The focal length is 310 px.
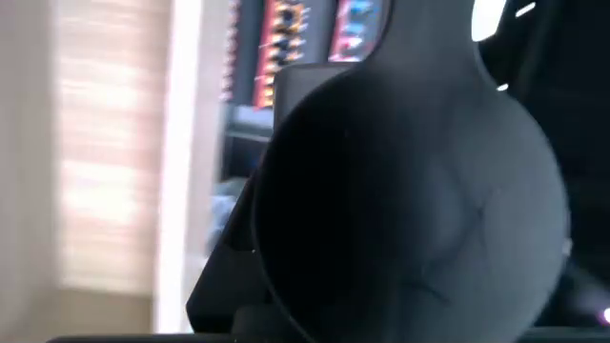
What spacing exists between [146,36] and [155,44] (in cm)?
1.6

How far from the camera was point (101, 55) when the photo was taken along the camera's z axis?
0.450m

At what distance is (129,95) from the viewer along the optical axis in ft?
1.531

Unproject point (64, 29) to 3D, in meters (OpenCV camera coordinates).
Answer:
(-0.344, -0.202, 0.440)

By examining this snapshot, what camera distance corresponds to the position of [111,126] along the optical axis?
0.481m

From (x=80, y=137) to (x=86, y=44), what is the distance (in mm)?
143

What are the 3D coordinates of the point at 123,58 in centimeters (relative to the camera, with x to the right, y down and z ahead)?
(-26.5, -16.3, 45.1)

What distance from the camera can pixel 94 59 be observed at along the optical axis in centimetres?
45.1

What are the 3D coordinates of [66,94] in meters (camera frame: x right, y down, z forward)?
(-0.362, -0.114, 0.467)

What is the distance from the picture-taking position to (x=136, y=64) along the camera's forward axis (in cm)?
45.3

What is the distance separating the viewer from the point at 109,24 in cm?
43.8

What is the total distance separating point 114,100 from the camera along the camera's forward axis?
0.470 m

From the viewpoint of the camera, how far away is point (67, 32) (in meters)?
0.441

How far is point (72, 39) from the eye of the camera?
1.455ft
